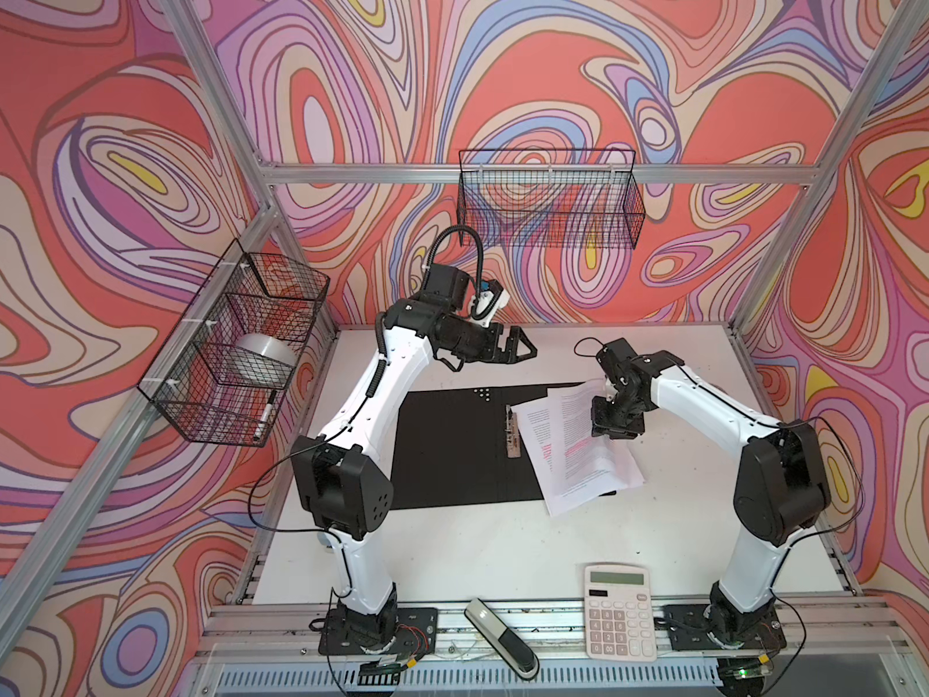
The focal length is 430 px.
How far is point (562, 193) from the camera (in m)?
1.00
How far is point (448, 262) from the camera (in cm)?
111.8
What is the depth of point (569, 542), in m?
0.85
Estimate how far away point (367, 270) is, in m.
1.13
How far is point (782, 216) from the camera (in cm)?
103.3
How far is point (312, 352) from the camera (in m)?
1.18
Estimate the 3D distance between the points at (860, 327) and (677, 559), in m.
0.57
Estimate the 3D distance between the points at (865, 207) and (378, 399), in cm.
96.3
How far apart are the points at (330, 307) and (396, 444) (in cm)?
49.1
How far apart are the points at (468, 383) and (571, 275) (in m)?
0.40
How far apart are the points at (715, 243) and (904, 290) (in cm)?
42.9
